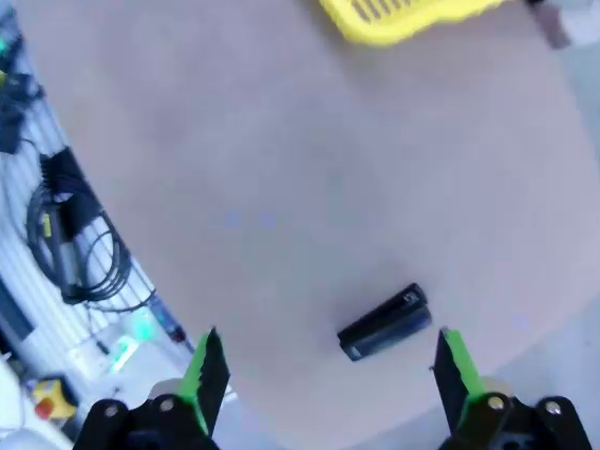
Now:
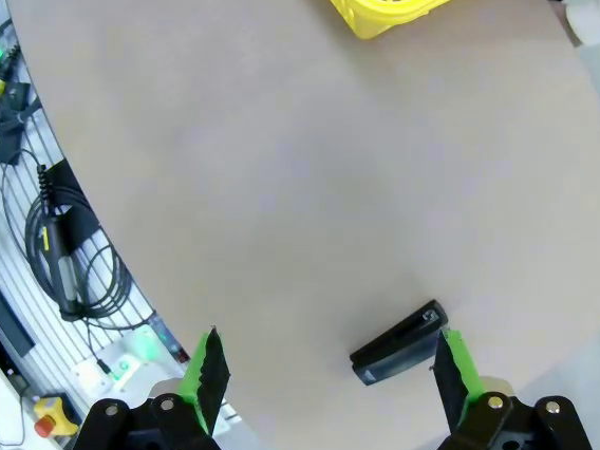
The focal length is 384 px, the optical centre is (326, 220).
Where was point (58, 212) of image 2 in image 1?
[59, 200]
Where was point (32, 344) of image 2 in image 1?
[31, 328]
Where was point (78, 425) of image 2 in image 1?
[76, 409]
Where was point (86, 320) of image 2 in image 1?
[86, 303]
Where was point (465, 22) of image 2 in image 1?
[449, 29]
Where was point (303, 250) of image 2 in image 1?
[296, 237]
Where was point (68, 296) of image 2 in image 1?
[69, 280]
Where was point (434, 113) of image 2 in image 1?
[418, 113]
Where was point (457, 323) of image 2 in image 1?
[436, 305]
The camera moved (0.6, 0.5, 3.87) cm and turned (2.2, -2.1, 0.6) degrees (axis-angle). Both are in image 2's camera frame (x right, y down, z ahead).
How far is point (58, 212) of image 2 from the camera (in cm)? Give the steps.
In image 1: (59, 200)
Lens distortion: too large to triangulate
Depth by eye: about 52.9 cm
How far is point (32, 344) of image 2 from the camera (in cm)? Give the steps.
In image 1: (31, 328)
Lens distortion: too large to triangulate
Depth by eye: about 57.7 cm
